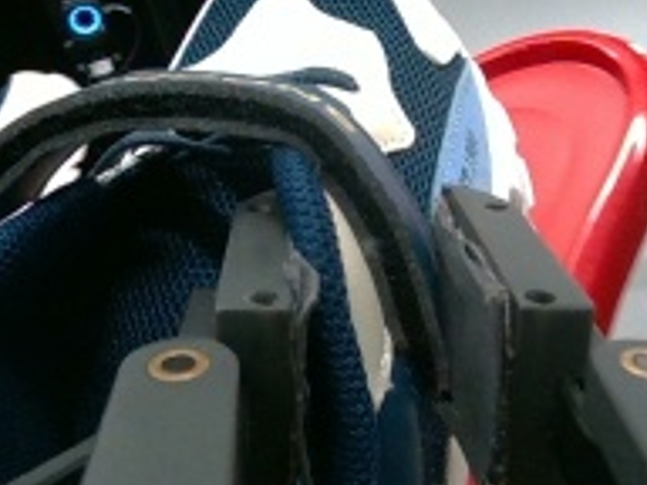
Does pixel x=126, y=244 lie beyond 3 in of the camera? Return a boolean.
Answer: True
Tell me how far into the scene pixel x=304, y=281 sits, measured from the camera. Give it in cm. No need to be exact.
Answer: 9 cm.
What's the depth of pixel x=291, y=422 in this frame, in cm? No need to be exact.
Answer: 8 cm.
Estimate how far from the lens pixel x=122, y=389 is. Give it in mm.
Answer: 66 mm.
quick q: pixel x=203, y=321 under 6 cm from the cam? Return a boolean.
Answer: False
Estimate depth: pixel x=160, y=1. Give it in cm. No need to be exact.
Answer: 146 cm.
